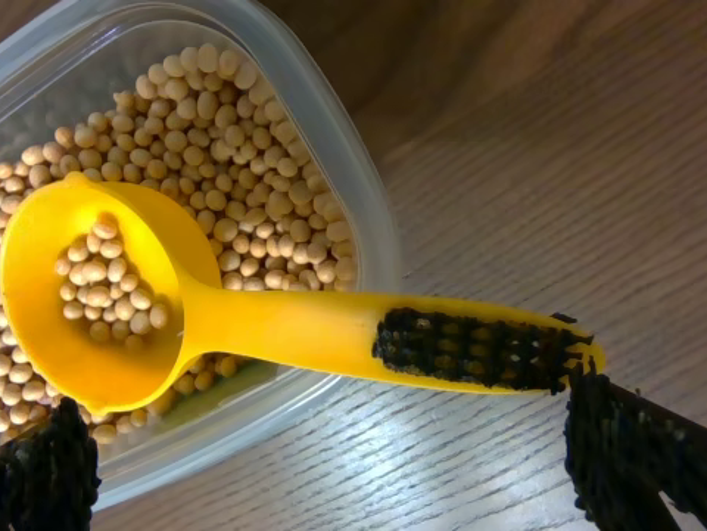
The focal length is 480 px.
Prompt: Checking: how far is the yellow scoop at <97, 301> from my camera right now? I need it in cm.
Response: 15.0 cm

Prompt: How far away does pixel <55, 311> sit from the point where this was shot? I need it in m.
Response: 0.147 m

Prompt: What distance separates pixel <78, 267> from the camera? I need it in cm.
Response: 15.1 cm

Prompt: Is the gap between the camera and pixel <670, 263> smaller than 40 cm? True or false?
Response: true

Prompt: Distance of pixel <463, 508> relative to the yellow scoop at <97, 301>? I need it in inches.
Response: 6.7 in

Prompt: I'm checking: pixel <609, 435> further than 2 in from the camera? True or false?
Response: true

